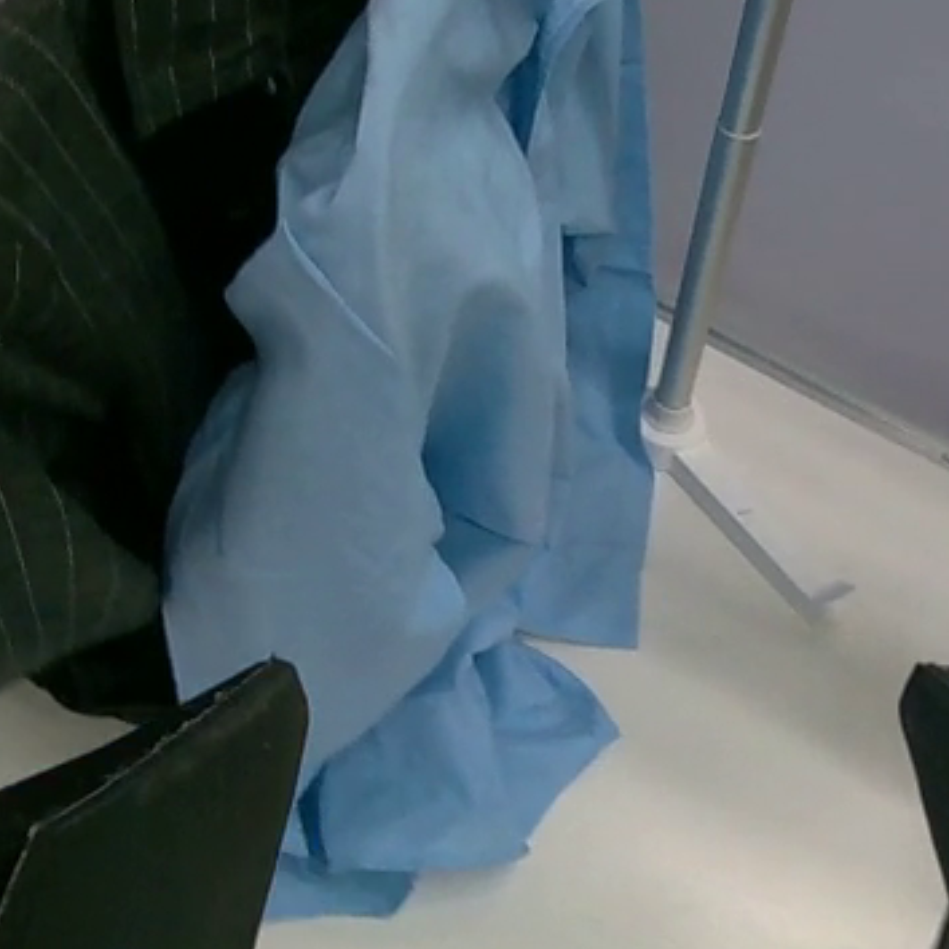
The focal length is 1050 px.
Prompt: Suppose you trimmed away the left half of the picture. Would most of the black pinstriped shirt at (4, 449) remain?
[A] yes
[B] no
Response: B

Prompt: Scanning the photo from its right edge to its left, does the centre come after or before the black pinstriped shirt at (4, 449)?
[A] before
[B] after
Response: A

